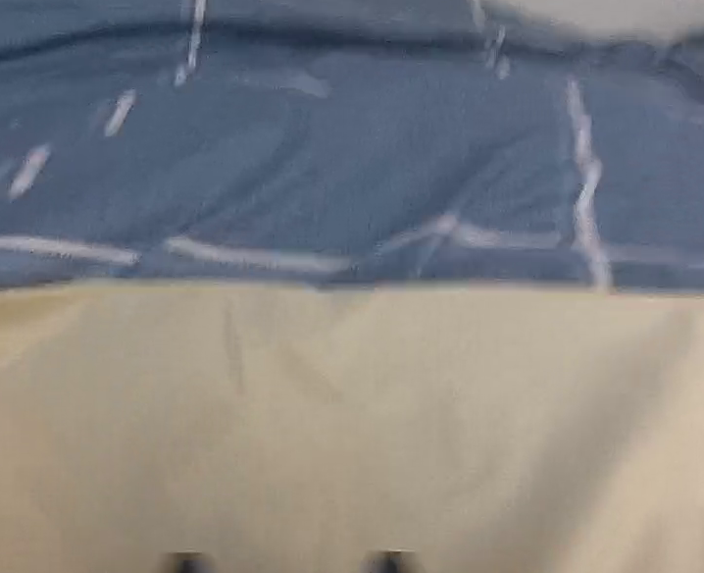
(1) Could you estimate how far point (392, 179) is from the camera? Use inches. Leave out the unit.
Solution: 11.9
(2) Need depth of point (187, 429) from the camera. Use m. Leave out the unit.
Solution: 0.165
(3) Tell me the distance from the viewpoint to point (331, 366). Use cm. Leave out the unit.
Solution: 19.1
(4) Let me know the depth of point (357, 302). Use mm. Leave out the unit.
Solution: 218
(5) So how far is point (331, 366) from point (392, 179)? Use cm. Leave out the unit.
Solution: 13.9
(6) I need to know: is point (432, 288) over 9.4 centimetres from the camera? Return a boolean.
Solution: true
